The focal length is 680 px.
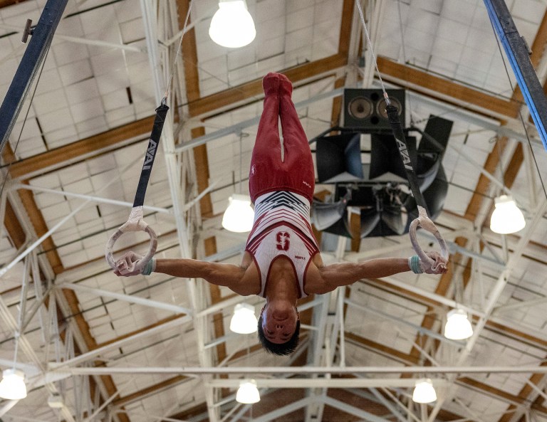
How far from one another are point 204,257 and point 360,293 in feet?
12.8

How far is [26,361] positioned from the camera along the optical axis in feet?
35.6

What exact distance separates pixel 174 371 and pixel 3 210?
3326 millimetres

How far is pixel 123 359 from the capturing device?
1252 cm

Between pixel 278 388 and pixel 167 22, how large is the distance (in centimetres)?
1163

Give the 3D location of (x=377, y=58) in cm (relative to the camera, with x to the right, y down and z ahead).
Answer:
(138, -202, 894)

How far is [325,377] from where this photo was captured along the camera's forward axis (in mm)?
13891

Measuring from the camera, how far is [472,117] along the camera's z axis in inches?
332

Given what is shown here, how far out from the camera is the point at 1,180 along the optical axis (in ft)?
26.0

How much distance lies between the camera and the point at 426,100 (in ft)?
27.7

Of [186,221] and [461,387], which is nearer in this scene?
[186,221]

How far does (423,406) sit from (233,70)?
8975mm

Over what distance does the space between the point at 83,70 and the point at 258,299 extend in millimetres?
6897

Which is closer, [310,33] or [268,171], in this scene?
[268,171]

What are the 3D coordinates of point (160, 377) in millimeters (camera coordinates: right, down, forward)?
(-2341, 3456, 14008)

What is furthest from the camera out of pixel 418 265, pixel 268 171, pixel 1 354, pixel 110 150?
pixel 1 354

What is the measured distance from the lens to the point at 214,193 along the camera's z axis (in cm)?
1025

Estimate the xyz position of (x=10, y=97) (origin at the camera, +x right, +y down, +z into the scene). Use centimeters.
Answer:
(-138, -59, 354)

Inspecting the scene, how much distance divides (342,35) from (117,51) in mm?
2979

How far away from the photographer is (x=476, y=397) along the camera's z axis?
1467 cm

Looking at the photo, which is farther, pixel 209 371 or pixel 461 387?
pixel 461 387

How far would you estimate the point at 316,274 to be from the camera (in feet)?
12.4

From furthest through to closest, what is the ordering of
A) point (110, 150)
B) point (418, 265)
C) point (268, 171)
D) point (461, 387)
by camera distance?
point (461, 387) > point (110, 150) > point (268, 171) > point (418, 265)
